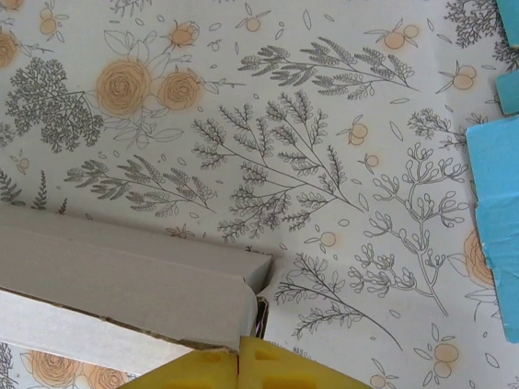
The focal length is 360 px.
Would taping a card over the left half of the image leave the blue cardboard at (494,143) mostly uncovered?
yes

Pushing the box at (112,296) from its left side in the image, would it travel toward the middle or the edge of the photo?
the middle

